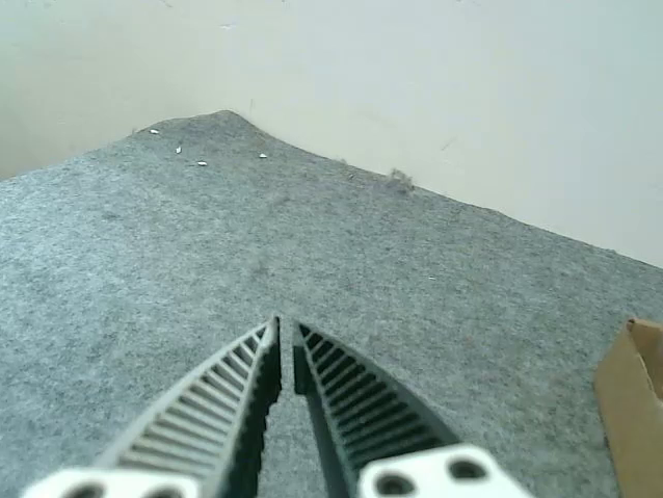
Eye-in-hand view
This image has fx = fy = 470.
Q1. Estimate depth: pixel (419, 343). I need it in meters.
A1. 0.364 meters.

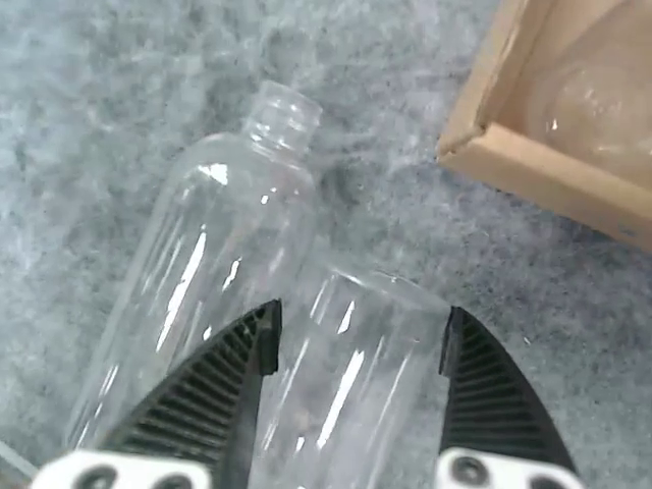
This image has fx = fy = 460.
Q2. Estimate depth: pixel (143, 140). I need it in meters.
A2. 0.152 meters.

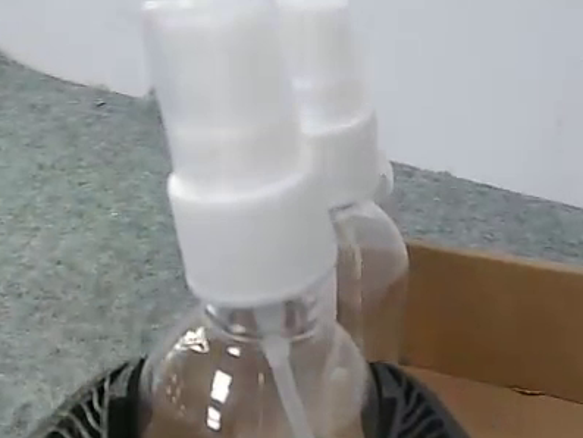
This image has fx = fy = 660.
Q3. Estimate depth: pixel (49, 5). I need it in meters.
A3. 0.515 meters.

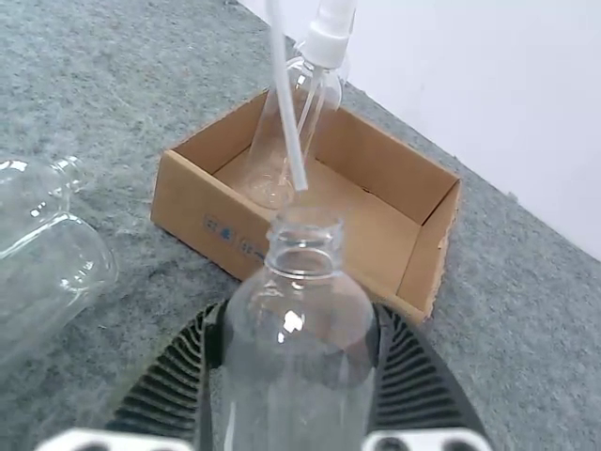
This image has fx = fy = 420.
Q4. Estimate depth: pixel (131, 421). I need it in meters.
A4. 0.077 meters.

